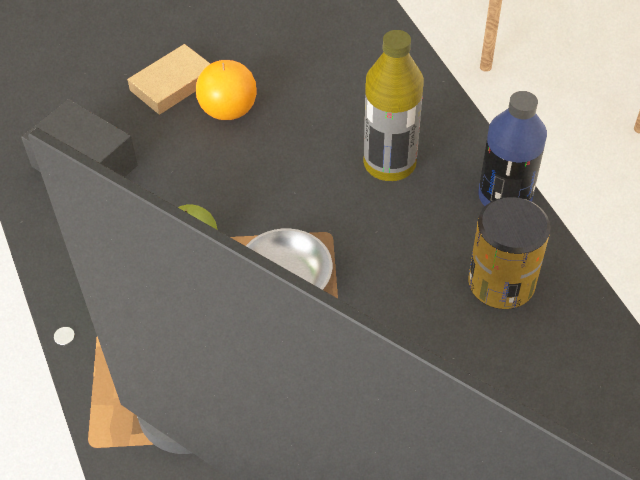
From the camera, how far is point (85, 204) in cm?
67.7

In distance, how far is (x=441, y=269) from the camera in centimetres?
117.9

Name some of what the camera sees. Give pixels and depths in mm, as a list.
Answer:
- can (508, 252): 1060 mm
- coin (64, 336): 1130 mm

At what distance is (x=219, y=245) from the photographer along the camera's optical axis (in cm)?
60.2

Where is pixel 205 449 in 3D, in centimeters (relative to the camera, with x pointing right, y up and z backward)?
(-9.6, -17.5, -87.8)

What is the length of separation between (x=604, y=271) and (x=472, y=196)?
37.13 inches

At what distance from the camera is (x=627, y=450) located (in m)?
1.042

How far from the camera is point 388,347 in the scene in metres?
0.565

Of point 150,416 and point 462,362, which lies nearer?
point 150,416

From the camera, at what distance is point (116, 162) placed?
1.239 meters

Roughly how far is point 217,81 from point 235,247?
0.705 metres

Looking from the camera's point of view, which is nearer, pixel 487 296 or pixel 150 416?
pixel 150 416

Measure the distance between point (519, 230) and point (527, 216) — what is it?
21 mm

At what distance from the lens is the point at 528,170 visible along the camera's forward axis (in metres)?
1.165

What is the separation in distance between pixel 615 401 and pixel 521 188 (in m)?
0.261

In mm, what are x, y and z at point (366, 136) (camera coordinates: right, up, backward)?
(54, 121, -1226)

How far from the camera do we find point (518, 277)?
109.4cm

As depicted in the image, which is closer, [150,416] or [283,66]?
[150,416]
